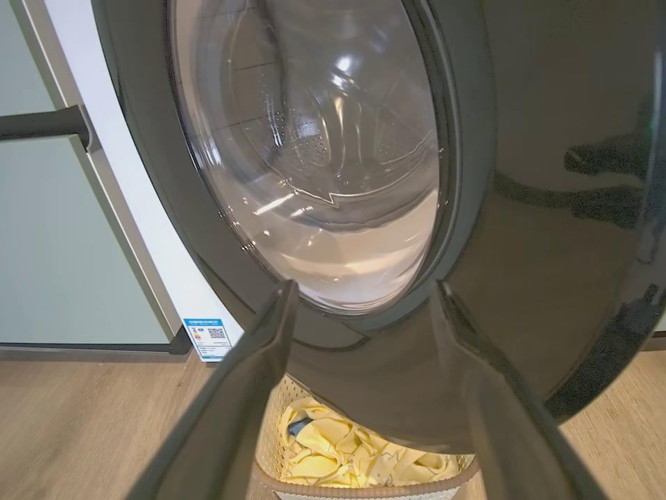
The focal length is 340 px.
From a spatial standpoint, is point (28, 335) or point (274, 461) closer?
point (274, 461)

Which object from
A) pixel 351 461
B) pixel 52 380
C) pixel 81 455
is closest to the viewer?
pixel 351 461

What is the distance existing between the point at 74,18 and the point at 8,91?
0.445 ft

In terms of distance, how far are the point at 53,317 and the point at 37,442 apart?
0.726 feet

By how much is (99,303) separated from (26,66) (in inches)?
14.53

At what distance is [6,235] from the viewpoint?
1.729 feet

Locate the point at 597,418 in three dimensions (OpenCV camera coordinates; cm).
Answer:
(44.5, 28.6, 52.6)

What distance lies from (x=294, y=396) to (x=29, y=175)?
1.587 feet

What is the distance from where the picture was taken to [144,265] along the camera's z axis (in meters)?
0.550

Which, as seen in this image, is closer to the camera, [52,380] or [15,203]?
[15,203]

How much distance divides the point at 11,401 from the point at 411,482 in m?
0.794

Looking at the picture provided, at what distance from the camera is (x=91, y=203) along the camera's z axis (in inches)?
19.01

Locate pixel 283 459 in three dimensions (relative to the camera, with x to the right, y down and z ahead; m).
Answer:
(-0.067, 0.285, 0.473)

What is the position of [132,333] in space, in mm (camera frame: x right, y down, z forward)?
(-359, 151, 644)

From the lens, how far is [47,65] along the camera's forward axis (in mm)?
385

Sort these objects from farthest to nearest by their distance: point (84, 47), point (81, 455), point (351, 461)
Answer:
point (81, 455) > point (351, 461) > point (84, 47)

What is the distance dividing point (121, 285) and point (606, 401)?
2.774 ft

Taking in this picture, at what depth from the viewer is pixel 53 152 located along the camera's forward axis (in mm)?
441

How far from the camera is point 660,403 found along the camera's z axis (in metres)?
0.528

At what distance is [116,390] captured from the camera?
0.697 m

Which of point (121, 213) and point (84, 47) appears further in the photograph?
point (121, 213)

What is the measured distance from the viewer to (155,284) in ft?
1.887

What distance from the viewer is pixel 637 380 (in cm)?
57.1
